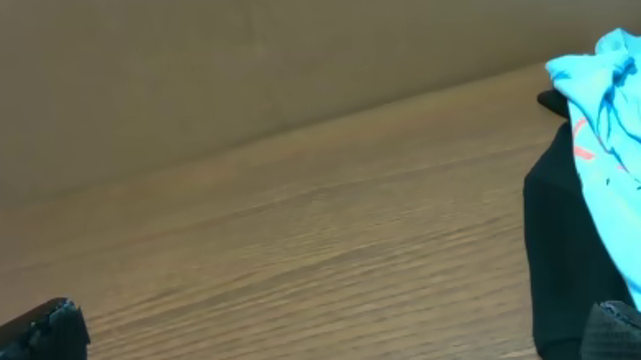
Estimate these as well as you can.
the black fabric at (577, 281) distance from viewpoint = 31.0 centimeters
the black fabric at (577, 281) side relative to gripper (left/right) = right
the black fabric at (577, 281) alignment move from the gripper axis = right: 14.1 centimeters, down: 13.6 centimeters
